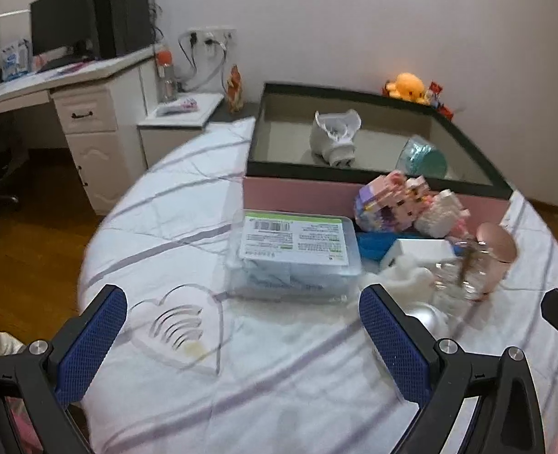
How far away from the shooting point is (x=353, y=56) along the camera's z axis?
3.744 ft

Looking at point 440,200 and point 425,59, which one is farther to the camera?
point 425,59

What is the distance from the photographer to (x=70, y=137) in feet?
2.958

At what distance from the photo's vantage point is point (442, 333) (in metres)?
0.142

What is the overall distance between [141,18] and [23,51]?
1086 millimetres

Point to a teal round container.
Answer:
[423,159]

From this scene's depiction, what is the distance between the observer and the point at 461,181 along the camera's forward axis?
213 millimetres

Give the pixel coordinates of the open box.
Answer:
(292, 190)

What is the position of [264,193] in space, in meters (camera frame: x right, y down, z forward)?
(-0.011, -0.027, 0.227)

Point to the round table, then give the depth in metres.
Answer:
(292,408), 0.135 metres

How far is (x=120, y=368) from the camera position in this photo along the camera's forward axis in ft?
0.452

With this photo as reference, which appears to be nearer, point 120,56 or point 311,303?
point 311,303

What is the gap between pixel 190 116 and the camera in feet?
3.537

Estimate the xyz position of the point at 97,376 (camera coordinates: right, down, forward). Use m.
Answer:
(-0.109, 0.098, 0.132)

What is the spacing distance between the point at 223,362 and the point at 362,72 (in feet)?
4.599

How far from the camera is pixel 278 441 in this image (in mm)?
120

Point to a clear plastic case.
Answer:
(292, 254)

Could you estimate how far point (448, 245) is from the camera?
0.190m

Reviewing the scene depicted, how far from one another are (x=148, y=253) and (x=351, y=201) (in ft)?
0.555

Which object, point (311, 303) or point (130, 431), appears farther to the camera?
point (311, 303)

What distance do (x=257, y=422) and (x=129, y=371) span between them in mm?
82
